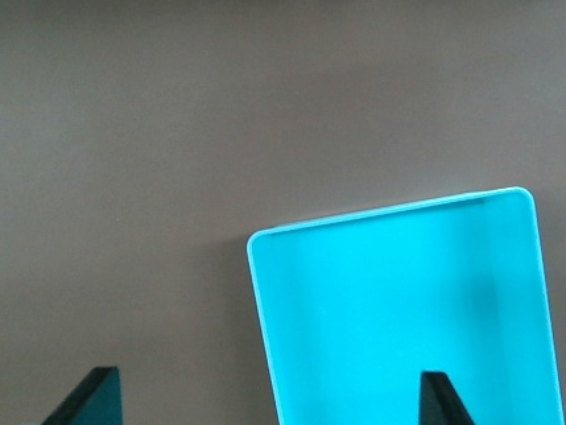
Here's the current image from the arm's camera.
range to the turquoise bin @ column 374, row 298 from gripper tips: 37 centimetres
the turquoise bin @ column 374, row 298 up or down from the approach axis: down
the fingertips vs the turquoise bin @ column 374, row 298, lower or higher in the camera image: lower
